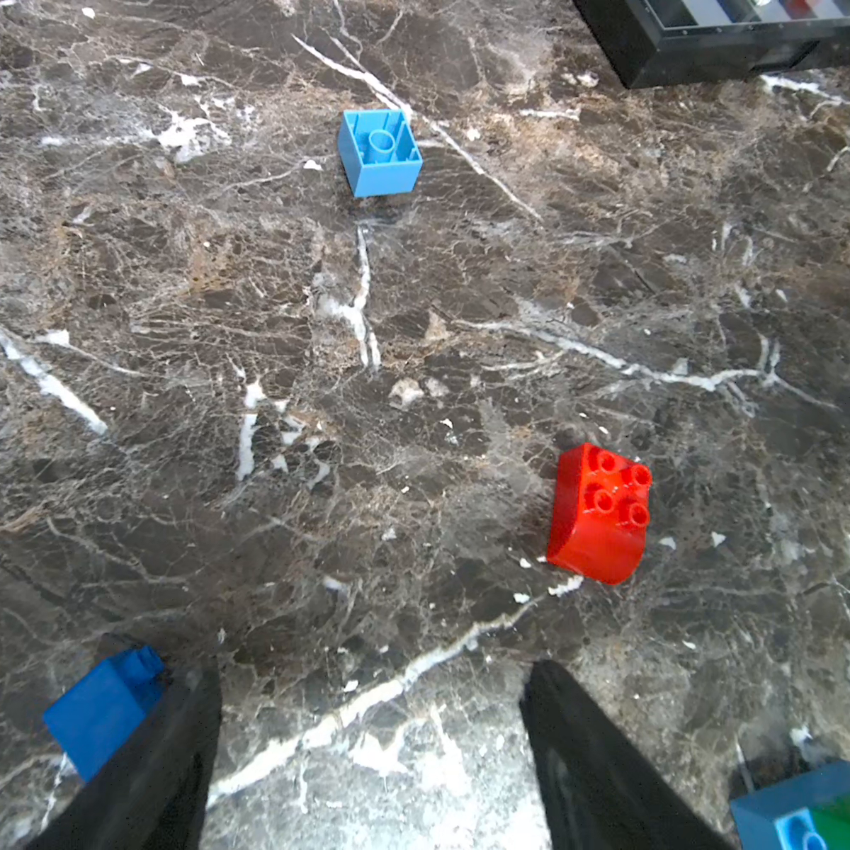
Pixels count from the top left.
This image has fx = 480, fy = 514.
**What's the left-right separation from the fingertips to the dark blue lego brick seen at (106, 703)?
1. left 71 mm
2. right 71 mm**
1.

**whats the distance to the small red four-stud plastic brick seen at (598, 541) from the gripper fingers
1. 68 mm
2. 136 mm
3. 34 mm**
2.

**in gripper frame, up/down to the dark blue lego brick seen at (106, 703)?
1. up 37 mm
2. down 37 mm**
2.

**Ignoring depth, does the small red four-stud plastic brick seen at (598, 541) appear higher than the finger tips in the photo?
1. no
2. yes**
2.

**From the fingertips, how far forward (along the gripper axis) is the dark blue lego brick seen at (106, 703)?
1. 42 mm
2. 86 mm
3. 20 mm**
3.

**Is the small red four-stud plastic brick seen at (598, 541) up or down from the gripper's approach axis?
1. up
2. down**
2.

